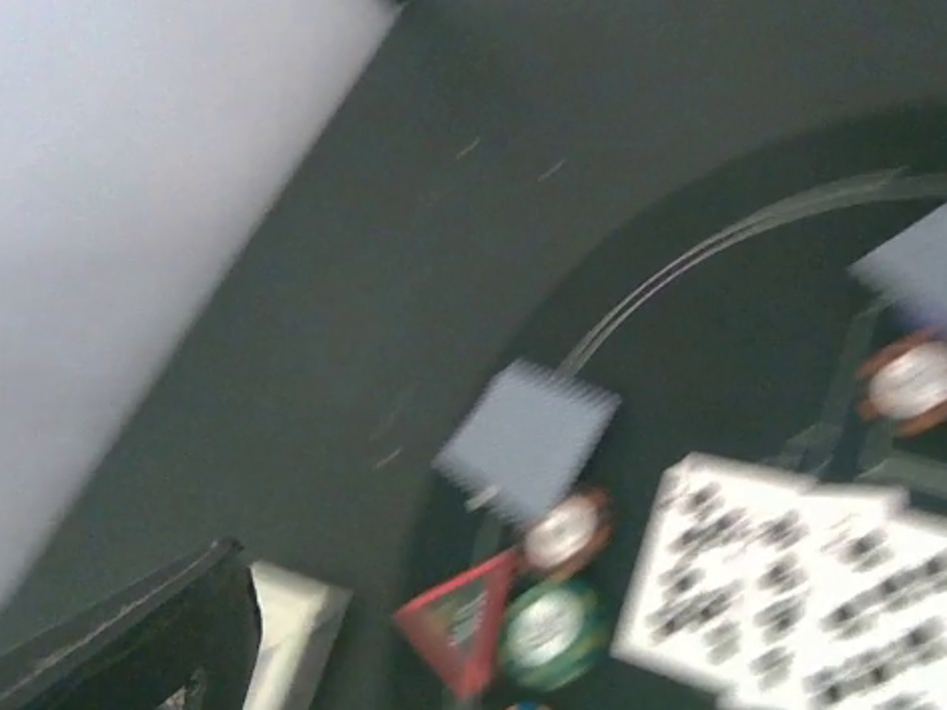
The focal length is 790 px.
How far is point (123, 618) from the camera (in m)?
0.07
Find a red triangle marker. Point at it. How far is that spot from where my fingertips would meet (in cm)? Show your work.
Where the fingertips would meet: at (616, 588), depth ≈ 9.6 cm
Red triangle marker: at (452, 618), depth ≈ 36.6 cm
Forward = object depth − fingertip depth = 36.6 − 9.6 = 27.0 cm
Right of the fingertips ≈ -6.9 cm
Down from the fingertips ≈ 10.9 cm
Straight-line distance = √(forward² + right² + down²) = √(27.0² + (-6.9)² + 10.9²) = 29.9 cm
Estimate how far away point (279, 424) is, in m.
0.51
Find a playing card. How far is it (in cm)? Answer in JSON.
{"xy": [879, 692], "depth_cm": 28.1}
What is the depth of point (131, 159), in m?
0.60
